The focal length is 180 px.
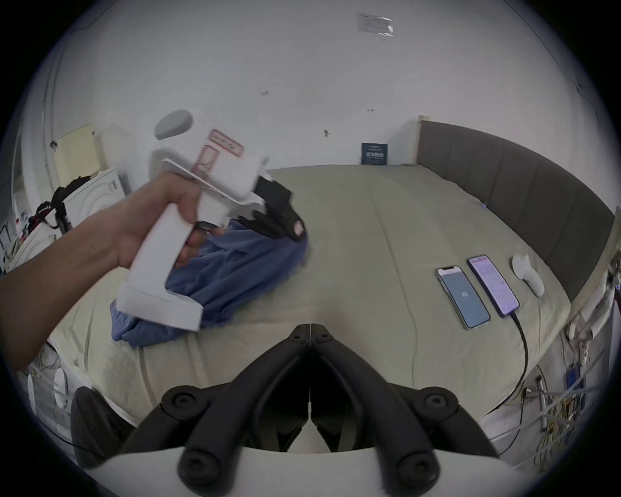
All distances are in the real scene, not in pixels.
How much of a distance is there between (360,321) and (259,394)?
237mm

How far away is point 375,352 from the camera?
219 mm

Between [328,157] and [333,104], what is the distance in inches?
13.26

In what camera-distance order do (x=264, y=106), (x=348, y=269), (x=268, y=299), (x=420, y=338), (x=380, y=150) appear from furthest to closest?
(x=380, y=150), (x=264, y=106), (x=348, y=269), (x=268, y=299), (x=420, y=338)

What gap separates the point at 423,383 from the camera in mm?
171

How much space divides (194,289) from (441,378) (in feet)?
1.342

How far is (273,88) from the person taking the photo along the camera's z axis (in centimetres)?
76.7

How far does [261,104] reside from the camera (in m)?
0.821

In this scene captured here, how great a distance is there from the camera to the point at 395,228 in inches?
17.03

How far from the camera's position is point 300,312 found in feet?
0.911

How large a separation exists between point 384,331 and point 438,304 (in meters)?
0.117

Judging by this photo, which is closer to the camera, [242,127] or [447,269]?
[447,269]

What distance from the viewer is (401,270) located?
330 mm

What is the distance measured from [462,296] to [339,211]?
37.7 cm

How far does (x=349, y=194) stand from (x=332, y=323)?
463 millimetres

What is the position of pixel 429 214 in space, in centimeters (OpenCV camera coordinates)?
(35.9, -10.4, 47.7)

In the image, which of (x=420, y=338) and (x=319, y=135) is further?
(x=319, y=135)

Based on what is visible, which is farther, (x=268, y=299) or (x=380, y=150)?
(x=380, y=150)

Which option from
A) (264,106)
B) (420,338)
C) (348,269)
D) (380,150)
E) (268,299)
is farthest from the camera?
(380,150)

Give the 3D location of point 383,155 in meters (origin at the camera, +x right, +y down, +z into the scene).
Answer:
(0.470, -0.605, 1.035)

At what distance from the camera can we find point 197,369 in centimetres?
19.6

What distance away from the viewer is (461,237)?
0.383 metres

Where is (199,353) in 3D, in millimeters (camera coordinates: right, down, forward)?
(-169, 159, 216)
